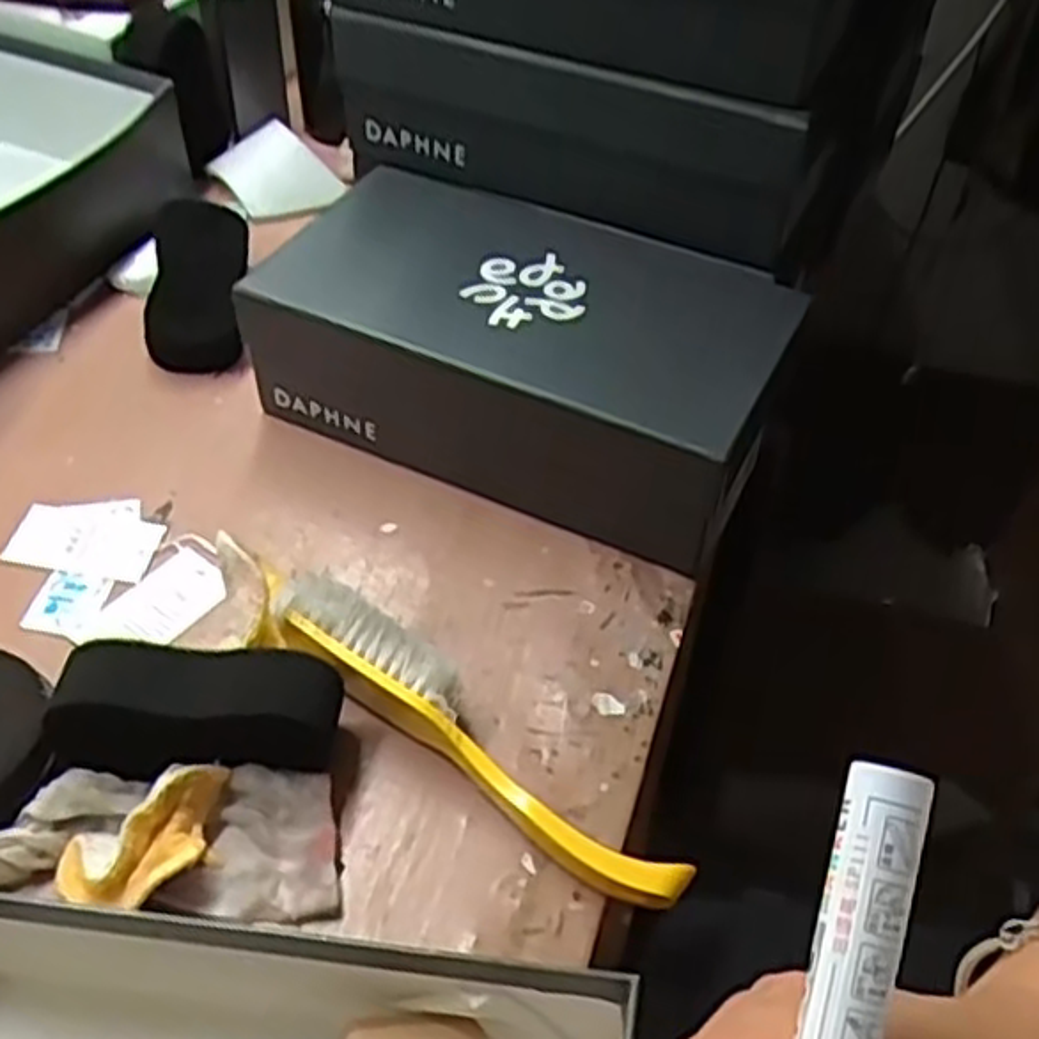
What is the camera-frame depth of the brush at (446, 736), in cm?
51.4
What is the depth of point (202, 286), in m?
0.71
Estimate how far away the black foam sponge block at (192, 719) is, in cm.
50.1
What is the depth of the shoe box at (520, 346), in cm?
65.7
